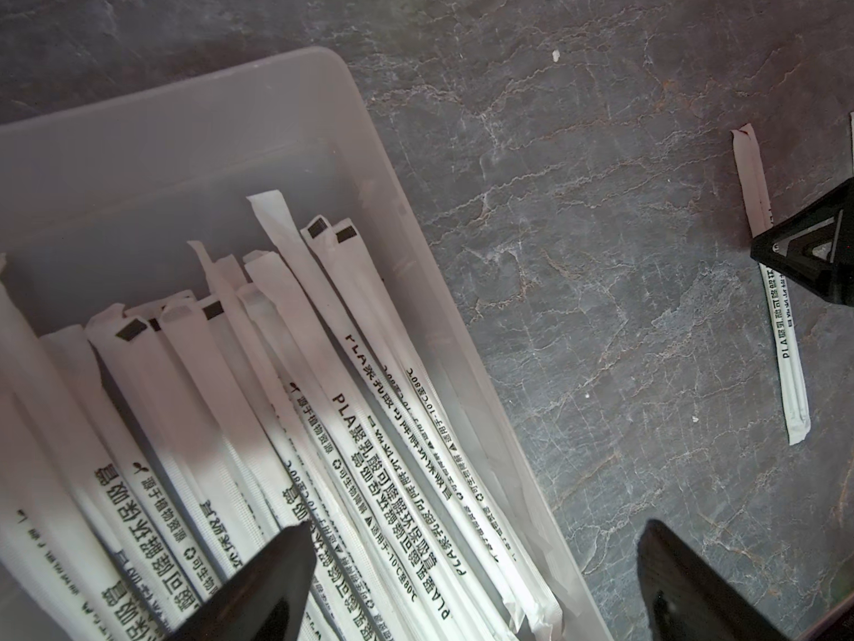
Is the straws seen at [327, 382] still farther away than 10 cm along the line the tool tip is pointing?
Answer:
No.
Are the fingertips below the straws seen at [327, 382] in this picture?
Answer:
Yes.
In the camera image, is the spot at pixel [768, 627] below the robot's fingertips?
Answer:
Yes.
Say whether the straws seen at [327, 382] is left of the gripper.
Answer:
Yes.
